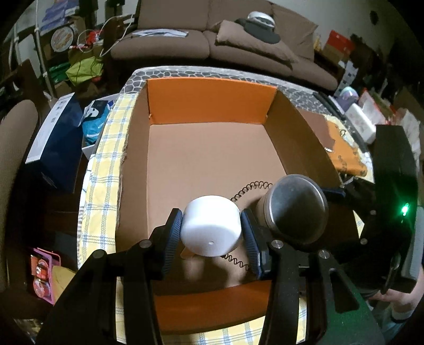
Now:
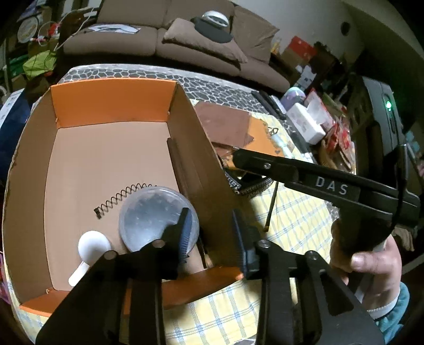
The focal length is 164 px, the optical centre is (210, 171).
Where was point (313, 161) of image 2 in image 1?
[371, 160]
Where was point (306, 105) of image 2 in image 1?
[361, 106]
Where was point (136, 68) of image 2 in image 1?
[208, 70]
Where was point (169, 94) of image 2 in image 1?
[268, 99]
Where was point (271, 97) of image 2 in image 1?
[329, 97]
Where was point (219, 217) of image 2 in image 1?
[332, 210]
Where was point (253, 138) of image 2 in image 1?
[334, 140]
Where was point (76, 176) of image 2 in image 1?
[185, 178]
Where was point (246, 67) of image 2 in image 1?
[297, 67]
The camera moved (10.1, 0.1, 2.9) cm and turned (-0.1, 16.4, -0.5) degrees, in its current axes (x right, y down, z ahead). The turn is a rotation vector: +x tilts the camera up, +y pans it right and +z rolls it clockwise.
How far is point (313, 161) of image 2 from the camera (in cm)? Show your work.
In image 1: (371, 160)
Lens distortion: too large to triangulate
Estimated depth ~ 53.5 cm
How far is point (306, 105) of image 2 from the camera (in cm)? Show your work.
In image 1: (361, 106)
Lens distortion: too large to triangulate
Estimated depth ~ 61.3 cm
